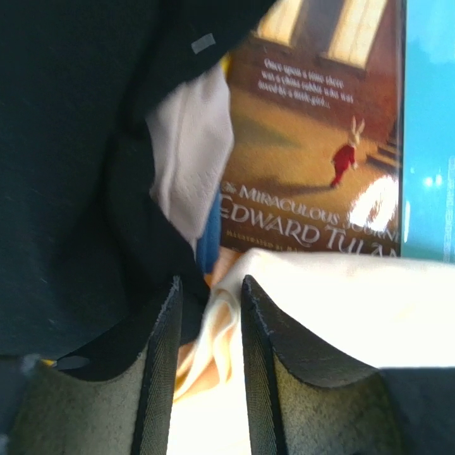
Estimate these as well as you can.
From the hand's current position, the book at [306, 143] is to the right.
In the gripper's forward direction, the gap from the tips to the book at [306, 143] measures 8.3 cm.
